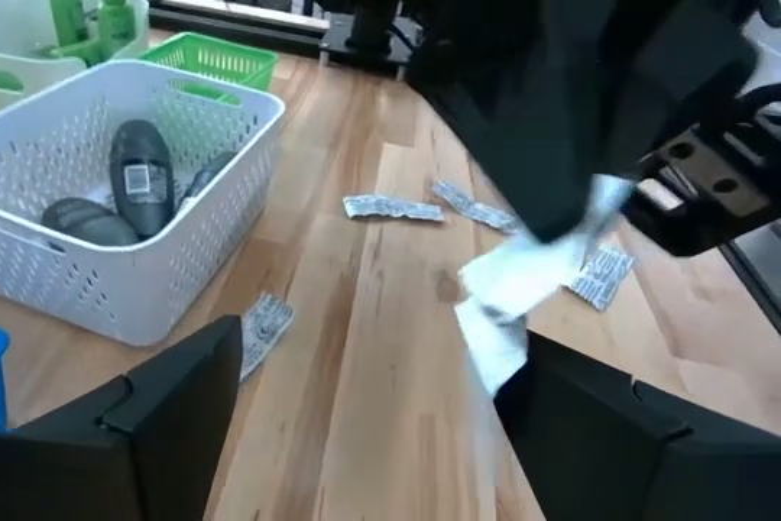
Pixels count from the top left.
<question>Need depth of the white basket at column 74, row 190 from the camera. Report lengths in centimetres. Just the number.</question>
<answer>35.0</answer>
<question>How far is the white basket displaced sideways from the gripper fingers, in centimetres?</question>
<answer>left 19.7</answer>
